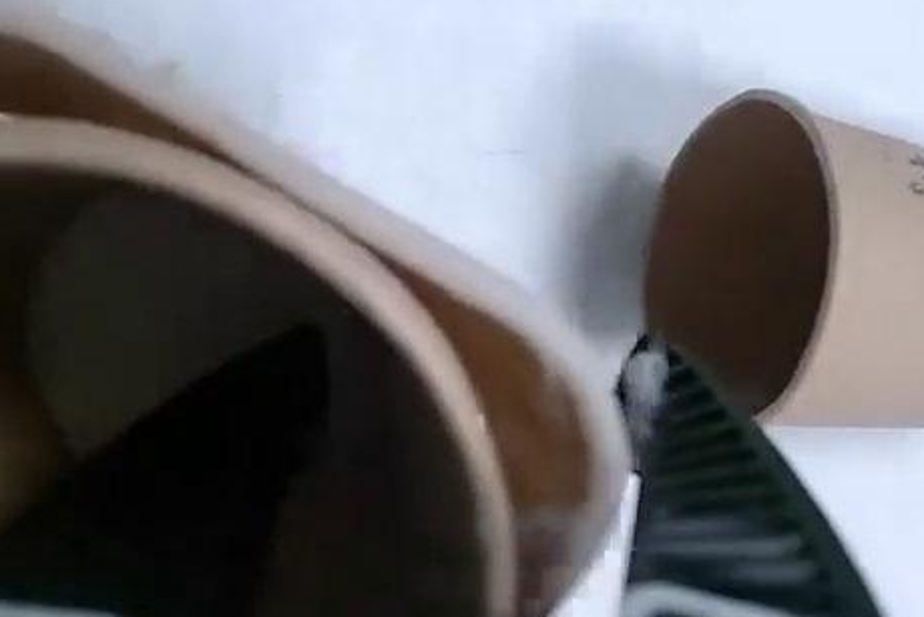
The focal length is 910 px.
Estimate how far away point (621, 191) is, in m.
0.24
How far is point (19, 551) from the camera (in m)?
0.09
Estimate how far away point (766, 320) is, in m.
0.23
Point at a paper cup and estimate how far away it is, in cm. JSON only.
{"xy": [880, 238], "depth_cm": 17.0}
